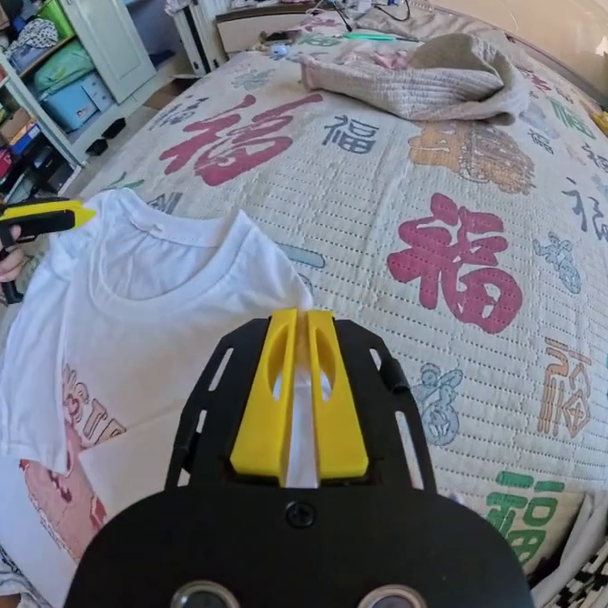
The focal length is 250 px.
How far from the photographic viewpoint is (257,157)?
0.246 meters

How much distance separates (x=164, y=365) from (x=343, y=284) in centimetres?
15.0

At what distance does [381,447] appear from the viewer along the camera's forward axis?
0.060 m

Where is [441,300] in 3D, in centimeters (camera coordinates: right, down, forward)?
(10.2, -0.3, 17.4)

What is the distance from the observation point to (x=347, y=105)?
0.882 feet

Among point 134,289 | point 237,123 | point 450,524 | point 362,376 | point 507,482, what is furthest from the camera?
point 237,123

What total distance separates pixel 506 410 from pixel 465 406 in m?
0.035

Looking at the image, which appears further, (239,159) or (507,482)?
(239,159)

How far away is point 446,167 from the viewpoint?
0.729 feet

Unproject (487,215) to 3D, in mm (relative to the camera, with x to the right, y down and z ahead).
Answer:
(172, -85, 197)

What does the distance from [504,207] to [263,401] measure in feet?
0.904

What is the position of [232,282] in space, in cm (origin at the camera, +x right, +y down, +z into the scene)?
(-5.6, -1.7, 19.5)

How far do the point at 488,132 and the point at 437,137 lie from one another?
96 millimetres

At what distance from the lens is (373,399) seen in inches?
2.90

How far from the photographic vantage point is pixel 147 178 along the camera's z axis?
27.1cm

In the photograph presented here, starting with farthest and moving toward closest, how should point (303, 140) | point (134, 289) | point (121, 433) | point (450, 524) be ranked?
point (303, 140) → point (134, 289) → point (121, 433) → point (450, 524)

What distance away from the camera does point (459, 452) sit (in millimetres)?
133

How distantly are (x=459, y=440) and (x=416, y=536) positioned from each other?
0.444 ft

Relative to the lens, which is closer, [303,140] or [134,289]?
[134,289]

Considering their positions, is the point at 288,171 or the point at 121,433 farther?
the point at 288,171

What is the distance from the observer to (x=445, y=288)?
0.177m

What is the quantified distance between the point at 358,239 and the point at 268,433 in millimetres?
168

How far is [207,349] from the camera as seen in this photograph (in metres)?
0.177
